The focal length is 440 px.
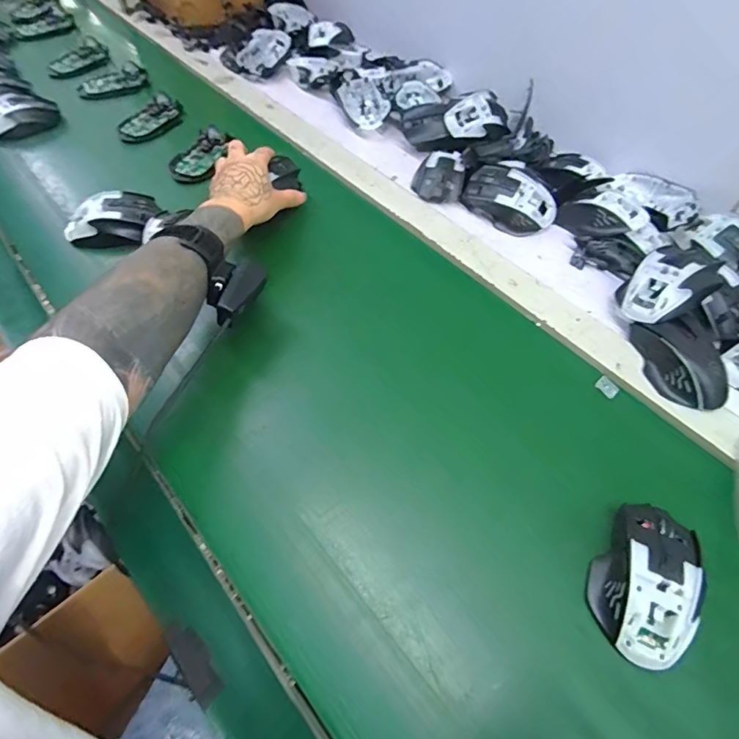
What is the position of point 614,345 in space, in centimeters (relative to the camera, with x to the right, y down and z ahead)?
(26.6, -2.6, 48.4)

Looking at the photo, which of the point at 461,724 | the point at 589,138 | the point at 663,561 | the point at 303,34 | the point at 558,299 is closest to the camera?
the point at 663,561

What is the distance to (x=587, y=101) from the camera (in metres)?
0.66

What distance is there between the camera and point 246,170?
509 millimetres

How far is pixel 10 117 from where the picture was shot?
0.68m

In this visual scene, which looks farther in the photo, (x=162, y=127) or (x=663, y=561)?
(x=162, y=127)

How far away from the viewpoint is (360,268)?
73.4 cm

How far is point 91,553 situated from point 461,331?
1.992ft

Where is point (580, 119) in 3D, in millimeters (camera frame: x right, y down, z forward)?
(319, -379, 674)

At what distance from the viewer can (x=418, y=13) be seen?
3.350 ft

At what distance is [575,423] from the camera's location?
2.241 feet

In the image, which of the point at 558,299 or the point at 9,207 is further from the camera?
the point at 9,207

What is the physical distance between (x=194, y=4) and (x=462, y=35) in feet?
1.89

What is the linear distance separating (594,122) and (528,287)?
0.34 meters

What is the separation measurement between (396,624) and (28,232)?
2.102 feet

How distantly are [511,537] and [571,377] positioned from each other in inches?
10.29

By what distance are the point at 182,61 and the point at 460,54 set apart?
0.62m

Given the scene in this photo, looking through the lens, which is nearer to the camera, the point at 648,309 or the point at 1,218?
the point at 648,309

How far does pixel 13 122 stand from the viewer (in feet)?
2.24

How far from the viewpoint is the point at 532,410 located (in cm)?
72.4

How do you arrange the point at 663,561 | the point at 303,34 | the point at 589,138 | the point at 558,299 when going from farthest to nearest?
1. the point at 303,34
2. the point at 589,138
3. the point at 558,299
4. the point at 663,561

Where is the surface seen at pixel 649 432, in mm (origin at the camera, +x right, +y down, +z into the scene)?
(382, 86, 606)

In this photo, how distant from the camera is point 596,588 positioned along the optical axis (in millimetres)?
347
